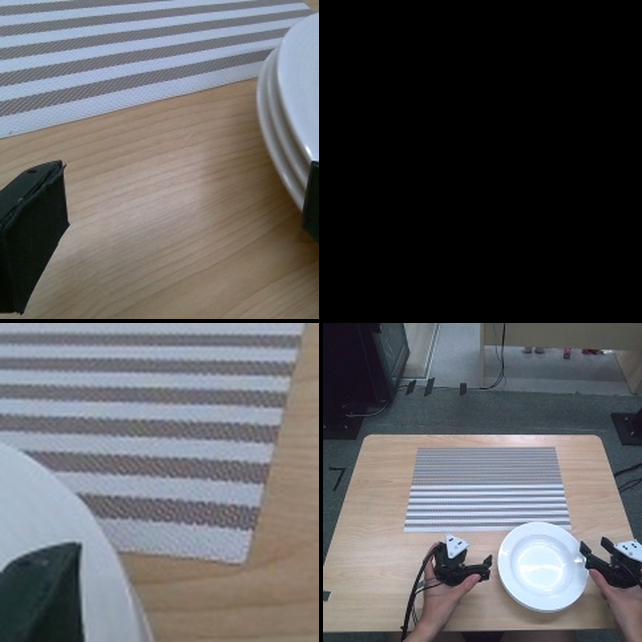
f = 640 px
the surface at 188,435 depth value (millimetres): 252
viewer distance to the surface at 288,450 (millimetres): 238
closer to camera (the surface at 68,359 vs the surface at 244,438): surface at 244,438
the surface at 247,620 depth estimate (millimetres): 183
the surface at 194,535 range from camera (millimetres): 211
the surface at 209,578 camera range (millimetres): 197
